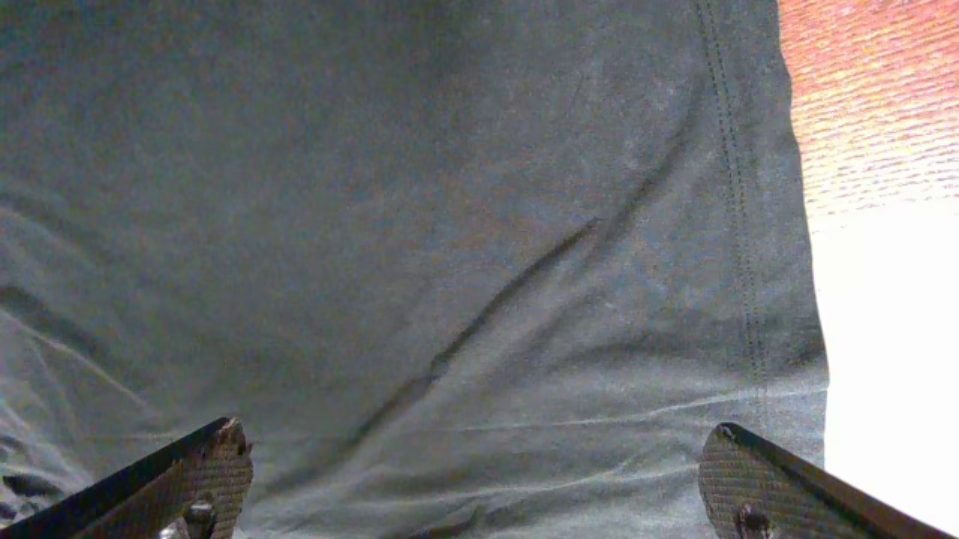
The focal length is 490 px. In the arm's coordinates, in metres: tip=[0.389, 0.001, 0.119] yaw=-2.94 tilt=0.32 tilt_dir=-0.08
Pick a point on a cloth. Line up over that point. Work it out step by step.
Cloth: at (405, 226)
Going straight down, the gripper lands at: (565, 255)
Offset right in the image ≈ -0.075 m
Offset up in the image ≈ 0.006 m
Image right, in the arm's axes = (cos(yaw), sin(yaw)) = (cos(-2.94), sin(-2.94)) = (-0.980, -0.200)
Image up, in the arm's axes = (-sin(yaw), cos(yaw)) = (0.200, -0.980)
Move = offset right × image right + offset up × image up = -0.075 × (-0.980, -0.200) + 0.006 × (0.200, -0.980) = (0.075, 0.009) m
Target = tip + move = (0.389, 0.001) + (0.075, 0.009) = (0.464, 0.010) m
Distance to move = √(0.075² + 0.009²) = 0.076 m
Lined up already (within 0.02 m)? 0.076 ≥ 0.02, so no
